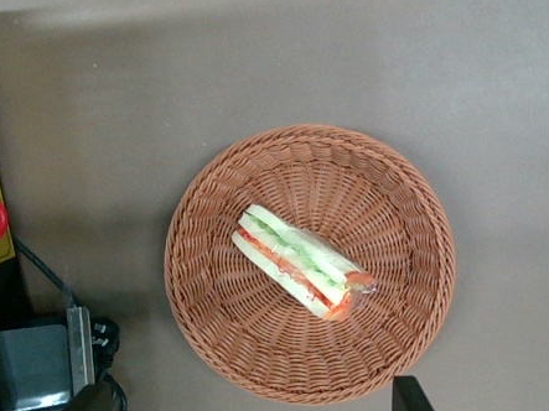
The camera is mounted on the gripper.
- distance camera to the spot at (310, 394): 20 inches
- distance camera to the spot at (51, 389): 21 inches
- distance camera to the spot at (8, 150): 22 inches
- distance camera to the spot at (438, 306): 19 inches
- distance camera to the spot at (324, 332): 21 inches
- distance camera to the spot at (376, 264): 20 inches
